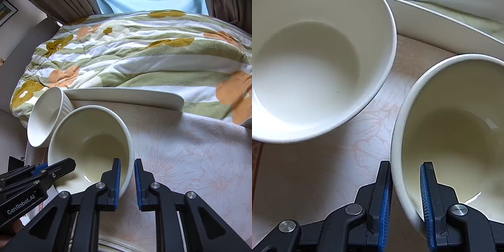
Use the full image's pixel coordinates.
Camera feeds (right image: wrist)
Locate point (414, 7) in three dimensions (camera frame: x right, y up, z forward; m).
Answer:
(0.024, 0.083, 0.136)

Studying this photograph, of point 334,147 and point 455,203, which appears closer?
point 455,203

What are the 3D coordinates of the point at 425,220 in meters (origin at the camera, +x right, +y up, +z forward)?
(0.018, -0.038, 0.079)

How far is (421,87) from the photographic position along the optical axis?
0.321 feet

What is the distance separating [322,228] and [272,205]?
8.2cm

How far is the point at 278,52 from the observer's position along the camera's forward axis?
0.146 m

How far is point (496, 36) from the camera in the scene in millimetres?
418

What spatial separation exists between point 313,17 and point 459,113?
0.125 m

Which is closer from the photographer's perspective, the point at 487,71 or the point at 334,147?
the point at 487,71

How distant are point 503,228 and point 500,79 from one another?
8.9 centimetres

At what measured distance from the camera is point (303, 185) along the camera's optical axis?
0.137 m

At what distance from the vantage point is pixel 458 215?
71mm

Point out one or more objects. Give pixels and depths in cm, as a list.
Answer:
- cream bowl (463, 123): 14.3 cm

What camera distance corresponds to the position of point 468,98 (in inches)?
5.19

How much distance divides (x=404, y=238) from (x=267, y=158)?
11.0cm

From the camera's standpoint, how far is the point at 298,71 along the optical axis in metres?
0.148

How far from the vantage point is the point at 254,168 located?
0.132 meters

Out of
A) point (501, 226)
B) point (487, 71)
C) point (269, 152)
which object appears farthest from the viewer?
point (269, 152)
